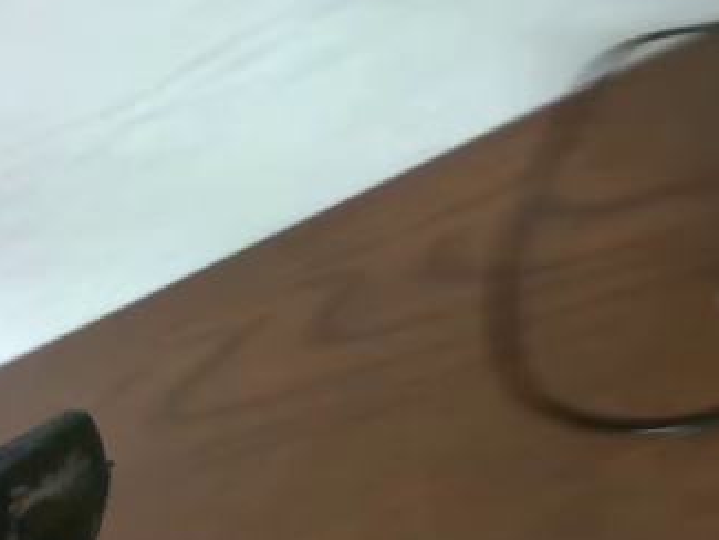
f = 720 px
Prompt: Is the gap between the camera and point <189, 52> smaller than 20 centimeters? (yes/no)
Response: No.

Prompt: Estimate the extra distance from the camera to point <326, 242> compared with point <463, 403>.
Response: By about 10.9 centimeters.

Prompt: Report the depth value at point <600, 229>.
Response: Depth: 40.2 centimeters.

